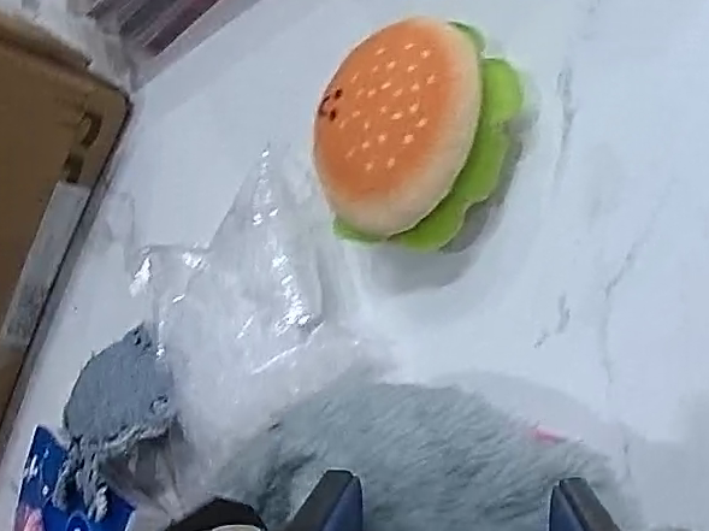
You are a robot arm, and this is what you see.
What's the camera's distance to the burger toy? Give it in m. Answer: The distance between the lens and the burger toy is 0.223 m.
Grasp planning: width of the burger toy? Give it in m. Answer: Measured across, the burger toy comes to 0.053 m.
